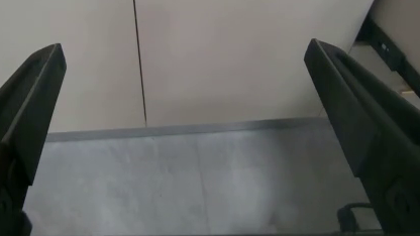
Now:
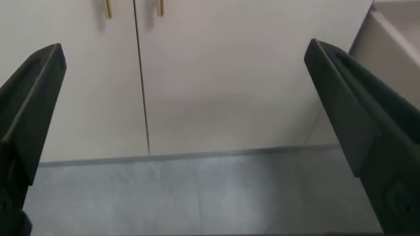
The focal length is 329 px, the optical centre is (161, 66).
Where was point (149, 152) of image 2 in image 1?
[146, 124]
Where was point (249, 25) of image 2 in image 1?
out of view
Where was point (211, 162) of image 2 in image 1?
[215, 139]
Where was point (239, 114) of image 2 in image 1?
[247, 78]
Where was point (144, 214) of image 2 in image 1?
[141, 193]
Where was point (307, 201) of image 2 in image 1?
[321, 180]
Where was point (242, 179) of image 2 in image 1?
[249, 156]
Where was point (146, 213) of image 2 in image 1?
[143, 192]
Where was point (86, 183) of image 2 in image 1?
[77, 160]
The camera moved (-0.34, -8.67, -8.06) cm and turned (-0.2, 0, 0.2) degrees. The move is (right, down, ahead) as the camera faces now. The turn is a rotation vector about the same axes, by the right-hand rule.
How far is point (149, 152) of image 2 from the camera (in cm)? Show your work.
Same point in image 1: (146, 124)
Lens distortion: small
With the camera's turn undone = (146, 124) rotated by (0.2, 0, -0.2) degrees = (146, 123)
Parallax in y = 123 - 152 = -29 px
Pixels from centre = 123 - 66 = 57 px
Depth = (focal length * move down - pixels from centre * move ahead) / parallax = (329 * (-8.67) - 57 * (-8.06)) / (-29) = (-2852.43 - (-459.42)) / (-29) = -2393.01 / (-29) = 82.5 cm
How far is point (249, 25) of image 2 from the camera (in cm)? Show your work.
Same point in image 1: out of view, so can't triangulate
Depth: about 55.6 cm
